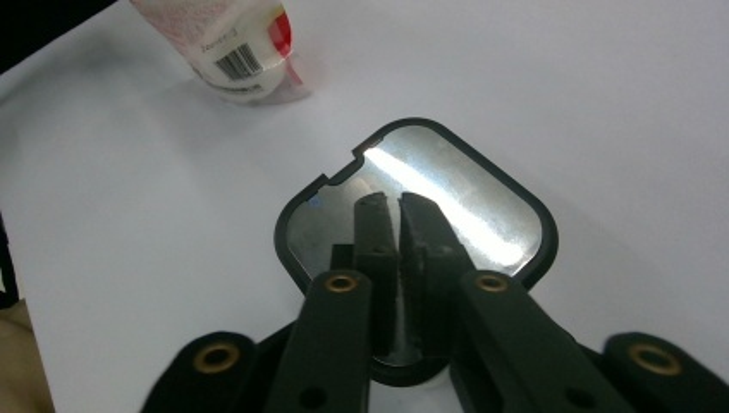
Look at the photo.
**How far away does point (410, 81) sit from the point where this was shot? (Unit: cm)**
The camera sees point (410, 81) at a depth of 26.4 centimetres.

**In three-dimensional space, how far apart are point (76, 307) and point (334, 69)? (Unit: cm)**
A straight line from point (76, 307) to point (334, 69) would be 24.1 centimetres long.

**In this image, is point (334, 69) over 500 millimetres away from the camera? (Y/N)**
N

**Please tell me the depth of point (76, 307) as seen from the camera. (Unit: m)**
In camera coordinates, point (76, 307) has a depth of 0.241 metres.

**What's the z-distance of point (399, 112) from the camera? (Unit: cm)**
Point (399, 112) appears at a camera distance of 25.3 centimetres.

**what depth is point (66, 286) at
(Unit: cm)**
Looking through the camera, point (66, 286) is about 25.0 centimetres away.

